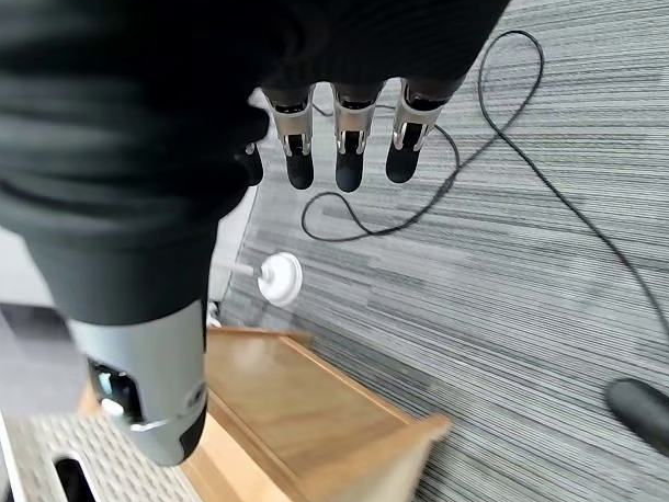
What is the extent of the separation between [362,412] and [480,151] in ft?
1.783

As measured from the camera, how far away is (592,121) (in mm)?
617

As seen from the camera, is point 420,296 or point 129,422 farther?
point 420,296

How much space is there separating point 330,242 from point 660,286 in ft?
2.009

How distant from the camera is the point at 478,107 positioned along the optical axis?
74.0cm

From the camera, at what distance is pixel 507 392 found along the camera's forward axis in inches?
23.26

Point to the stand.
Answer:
(299, 413)

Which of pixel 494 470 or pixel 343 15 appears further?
pixel 494 470

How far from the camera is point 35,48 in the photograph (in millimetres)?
35

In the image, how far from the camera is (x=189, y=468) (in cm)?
31.6

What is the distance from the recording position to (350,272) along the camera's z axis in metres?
0.835

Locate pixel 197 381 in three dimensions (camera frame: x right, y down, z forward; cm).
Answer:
(-2.8, 2.6, 6.8)

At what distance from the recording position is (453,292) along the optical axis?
682mm

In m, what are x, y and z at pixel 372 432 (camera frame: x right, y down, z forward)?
(0.050, 0.242, 0.456)

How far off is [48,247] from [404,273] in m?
0.734

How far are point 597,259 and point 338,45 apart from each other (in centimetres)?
64.3

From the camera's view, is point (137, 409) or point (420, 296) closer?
point (137, 409)

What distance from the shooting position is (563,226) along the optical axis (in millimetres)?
607
